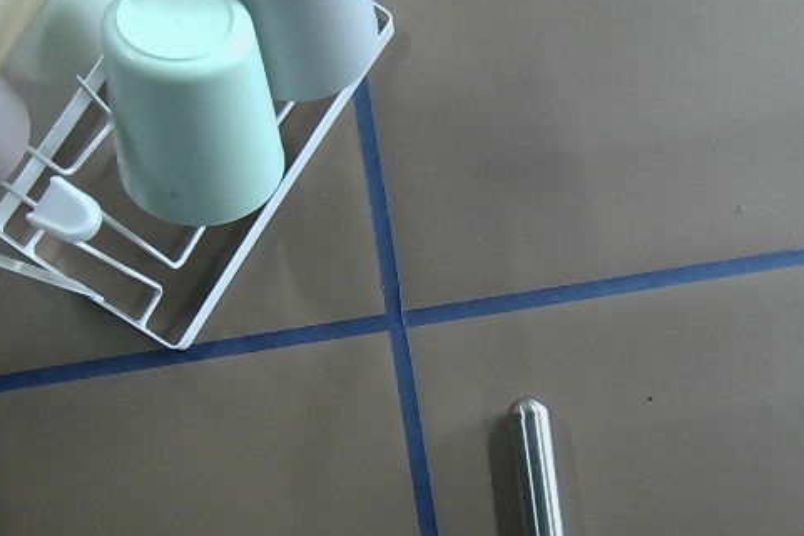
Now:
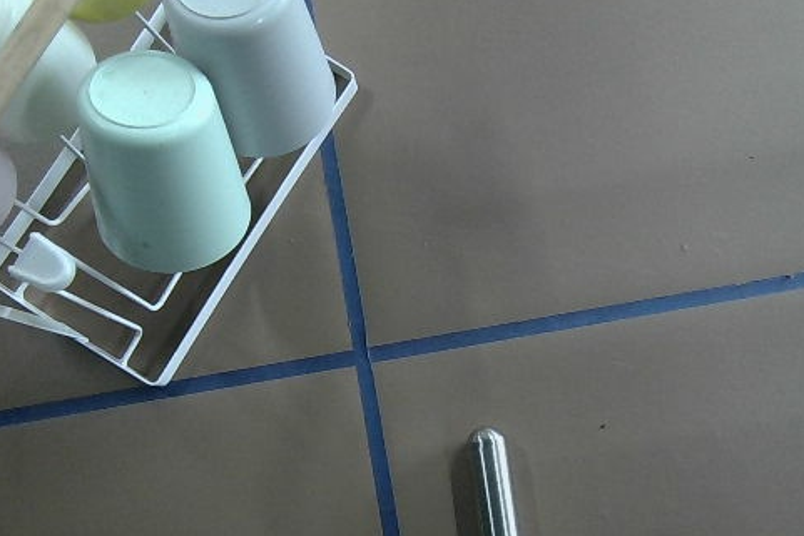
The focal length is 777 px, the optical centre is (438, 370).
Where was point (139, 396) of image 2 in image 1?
[158, 360]
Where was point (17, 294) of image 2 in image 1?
[27, 249]
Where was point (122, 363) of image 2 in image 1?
[141, 324]
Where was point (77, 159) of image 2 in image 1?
[93, 102]
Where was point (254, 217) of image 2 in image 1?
[286, 168]
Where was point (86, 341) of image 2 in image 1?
[101, 300]
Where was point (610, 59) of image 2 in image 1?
[666, 4]
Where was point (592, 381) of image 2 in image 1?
[640, 350]
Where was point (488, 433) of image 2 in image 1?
[531, 403]
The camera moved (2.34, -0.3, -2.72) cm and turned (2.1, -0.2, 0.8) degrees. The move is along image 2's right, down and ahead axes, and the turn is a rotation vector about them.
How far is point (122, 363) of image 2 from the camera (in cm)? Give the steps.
Match in image 1: (141, 324)
Lens distortion: small
Corrected for the turn = (141, 324) rotated by (-2.1, 0.2, -0.8) degrees = (144, 357)
Parallax in x = 144 - 122 = 22 px
Pixels from centre = 144 - 438 = -294 px
Depth = (focal length · move right - pixels from centre · move ahead) / parallax = (777 · 2.34 - (-294) · (-2.72)) / 22 = (1818.18 - 799.68) / 22 = 1018.5 / 22 = 46.3 cm
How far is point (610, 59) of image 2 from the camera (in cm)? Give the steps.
Match in image 1: (666, 4)
Lens distortion: small
Corrected for the turn = (666, 4) rotated by (-2.1, 0.2, -0.8) degrees = (660, 35)
Parallax in x = 660 - 610 = 50 px
Pixels from centre = 660 - 438 = 222 px
Depth = (focal length · move right - pixels from centre · move ahead) / parallax = (777 · 2.34 - 222 · (-2.72)) / 50 = (1818.18 - (-603.84)) / 50 = 2422.02 / 50 = 48.4 cm
